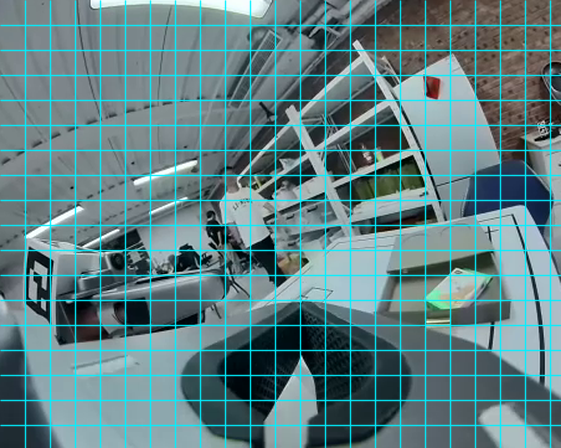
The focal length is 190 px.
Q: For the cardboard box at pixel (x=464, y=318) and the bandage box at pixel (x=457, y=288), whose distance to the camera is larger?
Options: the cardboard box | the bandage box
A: the bandage box
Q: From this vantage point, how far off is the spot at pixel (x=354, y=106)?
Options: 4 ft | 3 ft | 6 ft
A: 6 ft
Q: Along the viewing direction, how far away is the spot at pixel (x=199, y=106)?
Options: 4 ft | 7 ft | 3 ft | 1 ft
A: 7 ft
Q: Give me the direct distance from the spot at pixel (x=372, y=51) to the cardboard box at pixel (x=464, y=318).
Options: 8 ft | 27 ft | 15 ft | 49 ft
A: 8 ft
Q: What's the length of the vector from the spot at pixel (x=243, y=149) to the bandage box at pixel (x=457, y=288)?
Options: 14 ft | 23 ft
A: 14 ft
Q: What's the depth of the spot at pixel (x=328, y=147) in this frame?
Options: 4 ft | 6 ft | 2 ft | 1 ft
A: 6 ft
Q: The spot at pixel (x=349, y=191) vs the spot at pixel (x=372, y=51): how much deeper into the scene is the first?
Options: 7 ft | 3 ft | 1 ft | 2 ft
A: 3 ft
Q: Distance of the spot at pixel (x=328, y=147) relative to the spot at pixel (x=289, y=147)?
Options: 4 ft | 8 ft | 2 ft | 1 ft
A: 4 ft
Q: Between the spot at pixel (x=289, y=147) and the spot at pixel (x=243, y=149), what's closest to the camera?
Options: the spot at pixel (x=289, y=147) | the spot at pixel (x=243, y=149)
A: the spot at pixel (x=289, y=147)
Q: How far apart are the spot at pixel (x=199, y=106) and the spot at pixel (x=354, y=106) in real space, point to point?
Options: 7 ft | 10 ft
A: 7 ft
